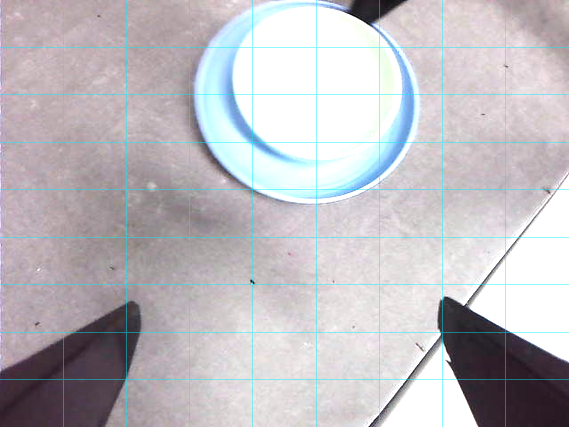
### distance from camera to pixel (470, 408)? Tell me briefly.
Maybe 10.4cm.

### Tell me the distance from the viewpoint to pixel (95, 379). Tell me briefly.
I'd say 9.9cm.

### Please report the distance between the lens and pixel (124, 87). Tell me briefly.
I'd say 43.2cm.

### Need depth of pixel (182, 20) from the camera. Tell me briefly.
Approximately 47.1cm.

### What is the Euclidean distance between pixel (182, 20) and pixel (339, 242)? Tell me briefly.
Best guess: 31.7cm.

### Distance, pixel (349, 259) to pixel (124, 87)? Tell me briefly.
I'd say 29.8cm.

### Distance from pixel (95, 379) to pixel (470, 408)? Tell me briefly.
Estimated: 9.4cm.

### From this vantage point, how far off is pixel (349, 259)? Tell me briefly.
Pixel (349, 259) sits about 37.9cm away.

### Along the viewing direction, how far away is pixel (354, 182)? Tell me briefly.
It's about 39.8cm away.

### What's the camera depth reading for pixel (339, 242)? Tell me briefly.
Somewhere near 38.5cm.

